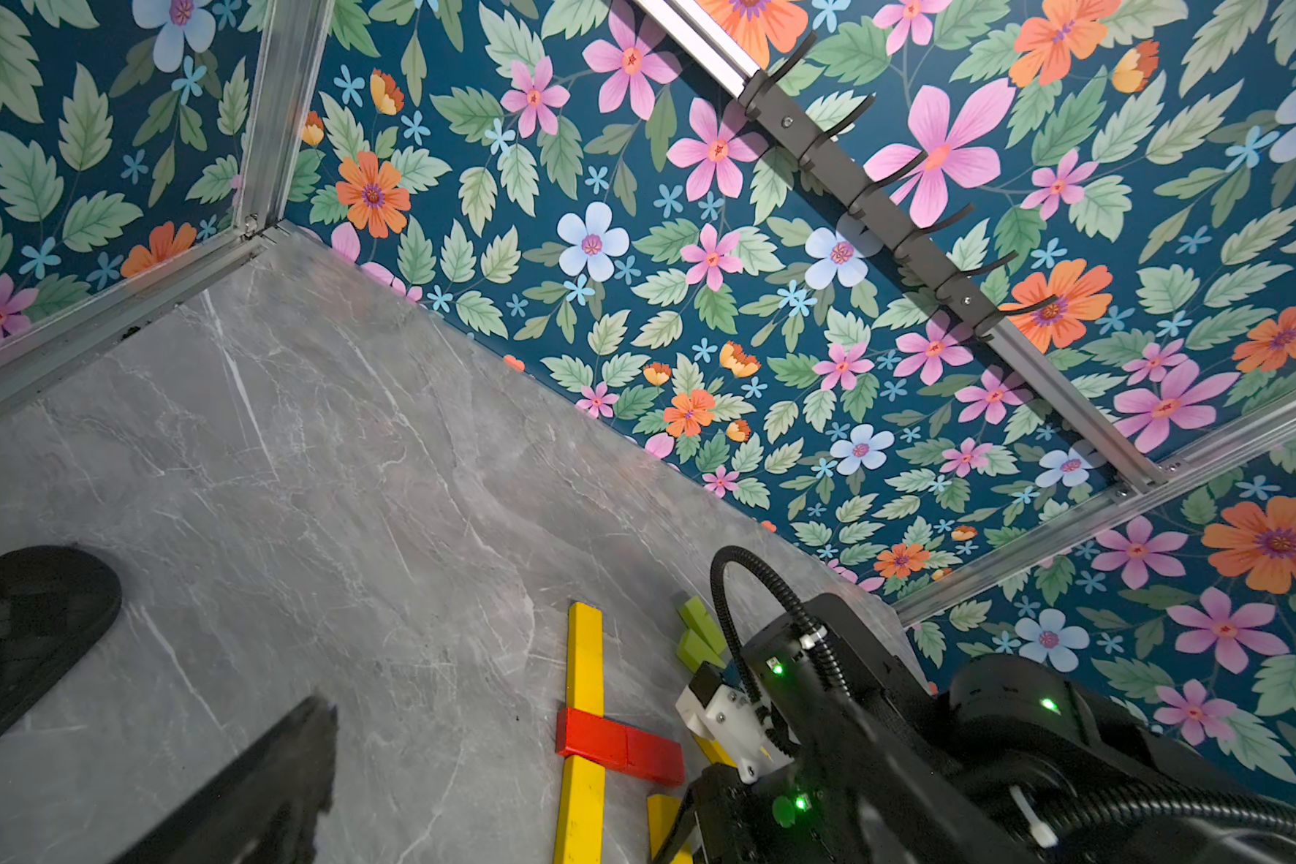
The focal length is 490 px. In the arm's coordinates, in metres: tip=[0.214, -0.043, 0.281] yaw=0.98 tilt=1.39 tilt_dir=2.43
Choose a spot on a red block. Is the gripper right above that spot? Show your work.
Red block: pixel (615, 744)
Where the gripper would land: below the image
Gap right in the image ≈ 0.202 m
Gap up in the image ≈ 0.120 m
Image right, in the arm's axes = (cos(yaw), sin(yaw)) = (cos(0.98), sin(0.98)) = (0.557, 0.830)
Image up, in the arm's axes = (-sin(yaw), cos(yaw)) = (-0.830, 0.557)
Move = gap right × image right + gap up × image up = 0.202 × (0.557, 0.830) + 0.120 × (-0.830, 0.557) = (0.013, 0.235) m
Target = tip + move = (0.214, -0.043) + (0.013, 0.235) = (0.227, 0.192) m
Distance to move = √(0.013² + 0.235²) = 0.235 m
Lined up (within 0.02 m)? 0.235 ≥ 0.02, so no
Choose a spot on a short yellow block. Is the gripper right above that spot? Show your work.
Short yellow block: pixel (663, 805)
Where the gripper would land: below the image
Gap right in the image ≈ 0.250 m
Gap up in the image ≈ 0.088 m
Image right, in the arm's axes = (cos(yaw), sin(yaw)) = (cos(0.98), sin(0.98)) = (0.557, 0.830)
Image up, in the arm's axes = (-sin(yaw), cos(yaw)) = (-0.830, 0.557)
Move = gap right × image right + gap up × image up = 0.250 × (0.557, 0.830) + 0.088 × (-0.830, 0.557) = (0.066, 0.257) m
Target = tip + move = (0.214, -0.043) + (0.066, 0.257) = (0.280, 0.214) m
Distance to move = √(0.066² + 0.257²) = 0.265 m
Lined up (within 0.02 m)? 0.265 ≥ 0.02, so no
